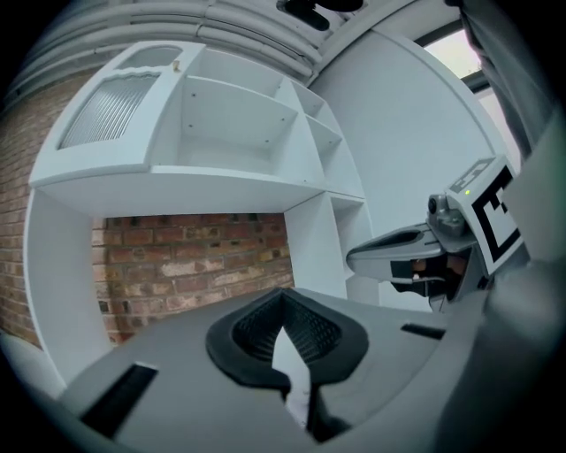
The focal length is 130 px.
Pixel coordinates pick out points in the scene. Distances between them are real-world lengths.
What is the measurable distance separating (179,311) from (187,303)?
0.132ft

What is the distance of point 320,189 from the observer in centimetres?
36.0

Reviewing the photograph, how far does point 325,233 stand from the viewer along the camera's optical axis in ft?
1.23

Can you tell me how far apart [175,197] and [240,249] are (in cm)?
31.7

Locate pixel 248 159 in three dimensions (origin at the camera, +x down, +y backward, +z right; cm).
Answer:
(-28.1, -52.9, -14.3)

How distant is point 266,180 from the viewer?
0.26 metres

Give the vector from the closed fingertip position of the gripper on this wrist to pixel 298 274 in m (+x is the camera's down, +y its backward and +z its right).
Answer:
(0.139, -0.384, 0.058)

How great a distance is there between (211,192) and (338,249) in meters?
0.35

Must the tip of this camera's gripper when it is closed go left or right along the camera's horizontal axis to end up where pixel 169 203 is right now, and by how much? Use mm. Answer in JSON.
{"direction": "left", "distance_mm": 283}

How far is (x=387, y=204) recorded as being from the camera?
0.70 m

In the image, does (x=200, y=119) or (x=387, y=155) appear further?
(x=387, y=155)

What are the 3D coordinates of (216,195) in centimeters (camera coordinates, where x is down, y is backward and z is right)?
(-6.9, -29.2, -15.4)

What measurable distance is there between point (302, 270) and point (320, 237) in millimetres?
154

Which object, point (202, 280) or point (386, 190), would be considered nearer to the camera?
point (202, 280)

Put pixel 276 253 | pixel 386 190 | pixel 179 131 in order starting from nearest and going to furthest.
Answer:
pixel 179 131, pixel 276 253, pixel 386 190

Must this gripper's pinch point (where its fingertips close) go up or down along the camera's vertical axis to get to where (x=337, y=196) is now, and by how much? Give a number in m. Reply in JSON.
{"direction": "up", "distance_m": 0.142}

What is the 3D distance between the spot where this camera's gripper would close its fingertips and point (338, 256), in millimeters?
277

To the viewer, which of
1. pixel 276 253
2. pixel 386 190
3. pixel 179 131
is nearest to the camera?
pixel 179 131

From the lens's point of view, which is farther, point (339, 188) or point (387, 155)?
point (387, 155)

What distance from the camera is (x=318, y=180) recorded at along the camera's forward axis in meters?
0.37

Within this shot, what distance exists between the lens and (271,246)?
58.9 cm

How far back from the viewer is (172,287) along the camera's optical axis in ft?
1.17

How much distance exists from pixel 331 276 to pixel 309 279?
0.323 feet

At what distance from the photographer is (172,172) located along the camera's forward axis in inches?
6.73

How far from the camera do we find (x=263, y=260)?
1.822 feet

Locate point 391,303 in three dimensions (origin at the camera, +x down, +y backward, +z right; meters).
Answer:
(0.392, -0.498, 0.550)

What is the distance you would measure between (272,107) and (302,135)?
14.6 cm
